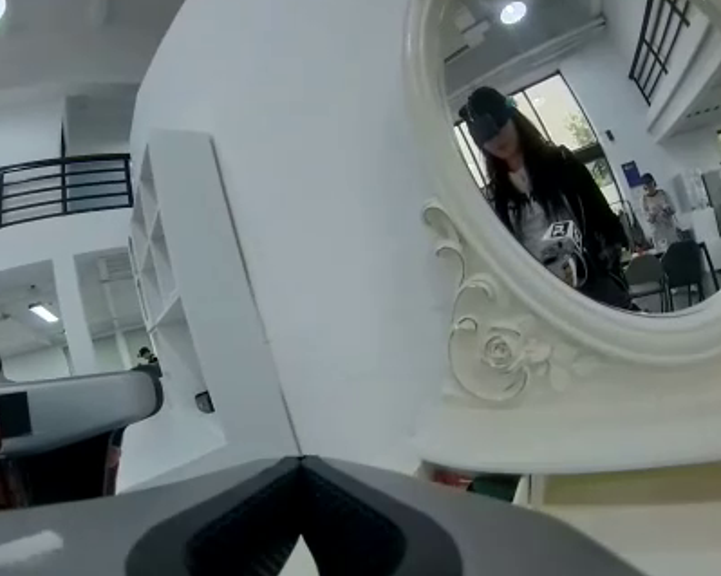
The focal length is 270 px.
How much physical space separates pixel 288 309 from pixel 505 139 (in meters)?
0.669

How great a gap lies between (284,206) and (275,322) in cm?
37.1

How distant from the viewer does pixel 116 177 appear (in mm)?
2426

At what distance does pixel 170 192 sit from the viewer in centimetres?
78.5

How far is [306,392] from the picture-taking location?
2.646 feet

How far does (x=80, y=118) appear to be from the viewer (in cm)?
227.9

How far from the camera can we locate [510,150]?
0.365m

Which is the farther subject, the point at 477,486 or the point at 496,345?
the point at 496,345

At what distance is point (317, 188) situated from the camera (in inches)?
25.35

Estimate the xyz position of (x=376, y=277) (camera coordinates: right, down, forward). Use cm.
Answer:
(3.4, -2.3, 57.7)

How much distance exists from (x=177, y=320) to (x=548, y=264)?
1.467m

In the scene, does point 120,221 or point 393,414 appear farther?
point 120,221

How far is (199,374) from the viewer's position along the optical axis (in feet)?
4.157

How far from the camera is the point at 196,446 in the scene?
70.9cm

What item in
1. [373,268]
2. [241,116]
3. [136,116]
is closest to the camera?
[373,268]

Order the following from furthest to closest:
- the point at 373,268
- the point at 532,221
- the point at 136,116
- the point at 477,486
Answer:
the point at 136,116 → the point at 373,268 → the point at 532,221 → the point at 477,486

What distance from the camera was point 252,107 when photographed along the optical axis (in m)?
0.760

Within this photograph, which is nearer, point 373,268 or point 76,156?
point 373,268

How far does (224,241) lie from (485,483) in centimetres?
97.2

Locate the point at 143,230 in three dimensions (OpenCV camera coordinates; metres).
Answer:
(-1.178, -0.362, 1.216)

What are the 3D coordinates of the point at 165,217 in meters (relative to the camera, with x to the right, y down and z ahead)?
(-0.630, -0.254, 0.753)

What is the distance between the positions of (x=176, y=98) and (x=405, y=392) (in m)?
1.839

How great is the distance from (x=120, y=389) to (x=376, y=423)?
633mm
